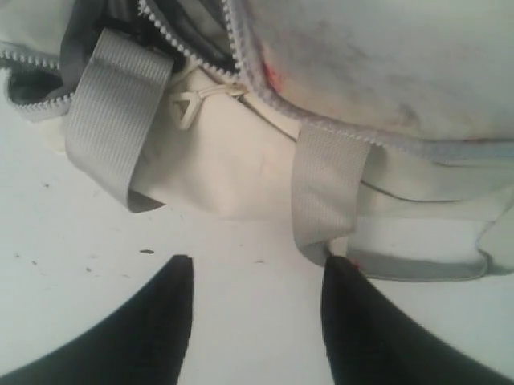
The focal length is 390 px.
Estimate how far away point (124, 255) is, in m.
0.26
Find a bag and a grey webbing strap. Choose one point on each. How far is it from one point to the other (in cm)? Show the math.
Bag: at (277, 135), depth ≈ 21.0 cm
Grey webbing strap: at (120, 90), depth ≈ 20.1 cm
Difference across the image ≈ 8.3 cm
Depth difference = 21.0 - 20.1 = 0.9 cm
Distance = √(difference across the image² + depth difference²) = √(8.3² + 0.9²) = 8.3 cm
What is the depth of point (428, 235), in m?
0.32
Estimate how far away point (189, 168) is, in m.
0.23
